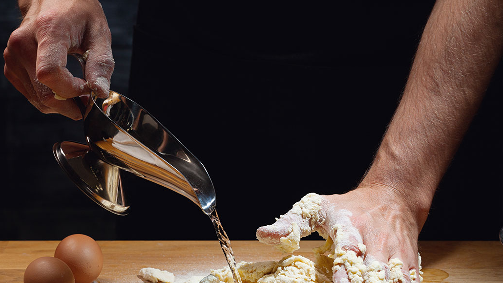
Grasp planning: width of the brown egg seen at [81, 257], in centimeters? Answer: 4.8
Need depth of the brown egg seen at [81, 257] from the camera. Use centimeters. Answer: 79.7
